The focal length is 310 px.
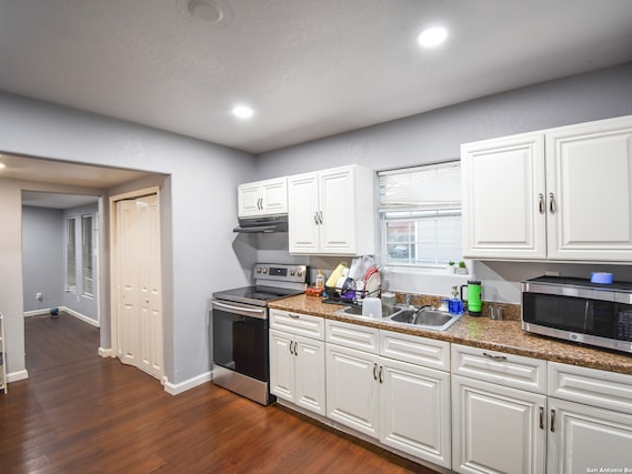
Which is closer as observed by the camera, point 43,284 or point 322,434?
point 322,434

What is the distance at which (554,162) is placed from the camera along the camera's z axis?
1.77m

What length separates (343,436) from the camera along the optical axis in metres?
2.40

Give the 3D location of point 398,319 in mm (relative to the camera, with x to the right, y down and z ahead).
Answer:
(664, 659, 2481)

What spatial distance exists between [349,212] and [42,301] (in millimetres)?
7579

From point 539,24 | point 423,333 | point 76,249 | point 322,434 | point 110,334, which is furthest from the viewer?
point 76,249

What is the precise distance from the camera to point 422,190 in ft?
8.96

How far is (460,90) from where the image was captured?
220 centimetres

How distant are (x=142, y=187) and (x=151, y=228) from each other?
48cm

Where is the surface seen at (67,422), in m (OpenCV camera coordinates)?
(-2.10, 1.57, 2.73)

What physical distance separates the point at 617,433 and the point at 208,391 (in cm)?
313

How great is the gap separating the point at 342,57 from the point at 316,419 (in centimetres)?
269

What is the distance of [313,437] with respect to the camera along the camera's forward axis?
94.4 inches

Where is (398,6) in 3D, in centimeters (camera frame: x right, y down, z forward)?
(37, -104, 139)

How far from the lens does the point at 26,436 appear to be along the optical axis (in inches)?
101

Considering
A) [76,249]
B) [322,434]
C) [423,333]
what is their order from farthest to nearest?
1. [76,249]
2. [322,434]
3. [423,333]

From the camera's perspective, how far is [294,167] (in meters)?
3.55

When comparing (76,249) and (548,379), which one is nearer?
(548,379)

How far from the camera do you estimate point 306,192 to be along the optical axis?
3.00 metres

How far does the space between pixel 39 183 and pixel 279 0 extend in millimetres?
4146

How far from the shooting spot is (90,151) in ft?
8.35

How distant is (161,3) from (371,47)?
103 cm

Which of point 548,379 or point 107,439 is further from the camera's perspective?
point 107,439
